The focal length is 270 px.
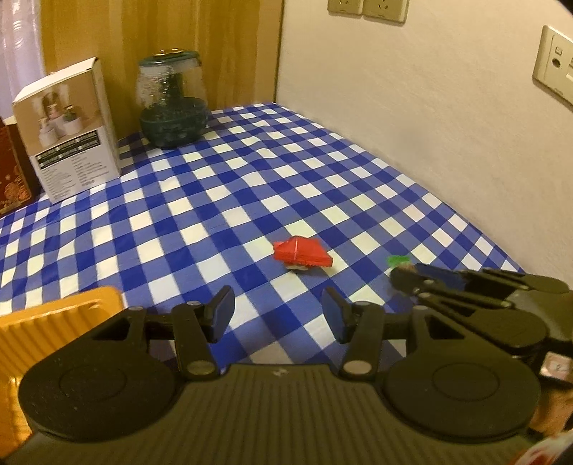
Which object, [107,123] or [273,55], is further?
[273,55]

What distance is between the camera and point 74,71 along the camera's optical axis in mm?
234

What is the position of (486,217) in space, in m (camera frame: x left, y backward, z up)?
(-0.317, -0.318, 0.013)

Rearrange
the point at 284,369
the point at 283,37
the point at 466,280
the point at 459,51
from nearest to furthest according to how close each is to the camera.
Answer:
the point at 284,369 < the point at 466,280 < the point at 459,51 < the point at 283,37

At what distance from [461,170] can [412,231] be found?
13.8 centimetres

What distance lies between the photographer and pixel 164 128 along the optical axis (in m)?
0.393

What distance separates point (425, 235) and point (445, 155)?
14.0 centimetres

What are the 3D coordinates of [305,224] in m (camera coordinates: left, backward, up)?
(-0.032, -0.317, 0.002)

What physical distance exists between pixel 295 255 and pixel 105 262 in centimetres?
20.9

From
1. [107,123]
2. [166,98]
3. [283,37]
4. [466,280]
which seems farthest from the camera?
[283,37]

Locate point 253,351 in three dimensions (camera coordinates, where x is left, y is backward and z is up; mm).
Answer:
(20, -203, -104)

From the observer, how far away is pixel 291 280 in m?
0.258

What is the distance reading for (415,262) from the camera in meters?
0.282

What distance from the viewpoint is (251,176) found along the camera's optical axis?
1.240 ft

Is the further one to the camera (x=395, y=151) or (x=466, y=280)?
(x=395, y=151)

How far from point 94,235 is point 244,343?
229 mm

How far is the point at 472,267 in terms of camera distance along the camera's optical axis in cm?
27.7

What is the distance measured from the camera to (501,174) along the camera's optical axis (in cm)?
27.4

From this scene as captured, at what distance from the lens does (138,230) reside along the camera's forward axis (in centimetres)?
28.9

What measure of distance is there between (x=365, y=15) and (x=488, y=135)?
0.283 metres

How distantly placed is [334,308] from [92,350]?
0.096 meters

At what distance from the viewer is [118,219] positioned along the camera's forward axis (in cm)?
29.9

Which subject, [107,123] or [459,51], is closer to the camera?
[459,51]
